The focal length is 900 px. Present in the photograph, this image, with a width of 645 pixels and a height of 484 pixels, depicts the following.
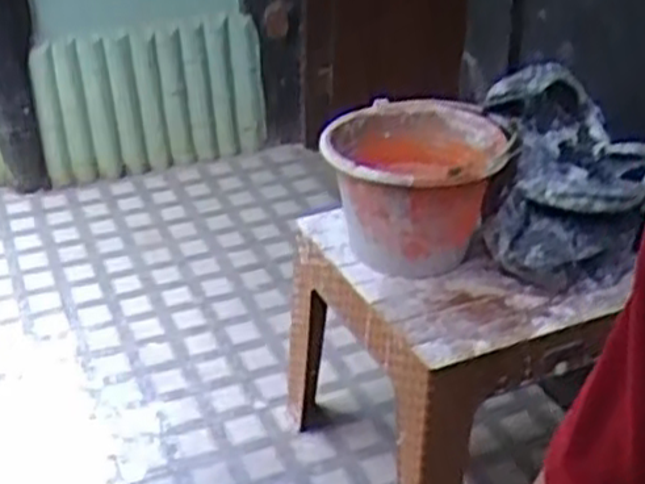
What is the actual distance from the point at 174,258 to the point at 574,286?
101.3 centimetres

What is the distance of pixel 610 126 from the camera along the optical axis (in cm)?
134.9

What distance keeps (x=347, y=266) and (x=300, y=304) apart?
7.30 inches

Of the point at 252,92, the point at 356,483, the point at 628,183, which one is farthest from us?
the point at 252,92

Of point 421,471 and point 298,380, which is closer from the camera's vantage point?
point 421,471

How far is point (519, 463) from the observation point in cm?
167.8

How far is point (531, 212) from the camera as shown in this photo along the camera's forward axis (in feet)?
4.164

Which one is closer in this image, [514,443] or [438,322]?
[438,322]

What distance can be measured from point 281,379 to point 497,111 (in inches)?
28.14

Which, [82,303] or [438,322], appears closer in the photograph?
[438,322]

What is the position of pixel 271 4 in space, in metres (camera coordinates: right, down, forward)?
(-0.110, -0.510, 1.941)

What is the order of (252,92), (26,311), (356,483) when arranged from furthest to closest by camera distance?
(252,92) > (26,311) > (356,483)

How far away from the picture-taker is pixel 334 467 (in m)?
1.591

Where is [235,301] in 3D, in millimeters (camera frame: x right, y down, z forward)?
(-186, 128, 1935)

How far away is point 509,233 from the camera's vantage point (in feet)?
4.232

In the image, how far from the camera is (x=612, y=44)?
132.9 centimetres

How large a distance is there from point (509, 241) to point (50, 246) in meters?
1.135

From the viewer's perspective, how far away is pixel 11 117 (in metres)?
1.841

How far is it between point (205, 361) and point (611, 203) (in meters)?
0.906

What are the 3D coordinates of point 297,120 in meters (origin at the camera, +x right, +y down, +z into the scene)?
(-0.064, -0.310, 2.301)

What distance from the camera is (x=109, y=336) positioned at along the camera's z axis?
71.90 inches

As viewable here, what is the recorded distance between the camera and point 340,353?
5.894 ft

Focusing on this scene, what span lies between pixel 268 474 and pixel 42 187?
0.929 m
